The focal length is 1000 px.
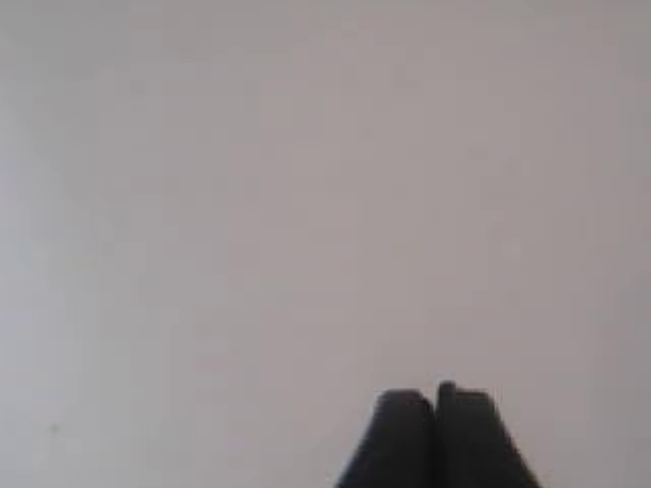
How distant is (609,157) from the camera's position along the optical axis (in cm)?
34.7

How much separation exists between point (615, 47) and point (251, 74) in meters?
0.148

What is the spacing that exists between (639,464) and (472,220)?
0.340ft

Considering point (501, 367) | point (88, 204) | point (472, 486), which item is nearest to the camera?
point (472, 486)

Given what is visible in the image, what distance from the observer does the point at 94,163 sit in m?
0.378

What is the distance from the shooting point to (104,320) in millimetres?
322

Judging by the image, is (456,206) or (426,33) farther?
(426,33)

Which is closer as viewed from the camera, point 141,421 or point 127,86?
point 141,421

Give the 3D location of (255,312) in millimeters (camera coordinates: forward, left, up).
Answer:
(316, 22, -21)

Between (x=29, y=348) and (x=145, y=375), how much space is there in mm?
39

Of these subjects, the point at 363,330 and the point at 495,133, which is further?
the point at 495,133

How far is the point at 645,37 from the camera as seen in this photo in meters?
0.394

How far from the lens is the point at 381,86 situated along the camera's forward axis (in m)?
0.392

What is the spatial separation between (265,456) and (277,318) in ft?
0.160

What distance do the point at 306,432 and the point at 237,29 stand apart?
211 millimetres

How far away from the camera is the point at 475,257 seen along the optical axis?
320mm

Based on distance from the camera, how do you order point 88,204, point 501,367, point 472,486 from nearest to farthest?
1. point 472,486
2. point 501,367
3. point 88,204

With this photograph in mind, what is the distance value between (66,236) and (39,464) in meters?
0.090

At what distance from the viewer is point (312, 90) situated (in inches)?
15.60

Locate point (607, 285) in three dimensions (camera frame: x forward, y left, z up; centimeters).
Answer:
(30.5, -8.7, -1.3)

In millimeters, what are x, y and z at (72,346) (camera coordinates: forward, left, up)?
(316, 76, -31)

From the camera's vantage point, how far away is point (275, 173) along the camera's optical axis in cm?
36.2

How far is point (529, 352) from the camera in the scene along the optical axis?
290mm
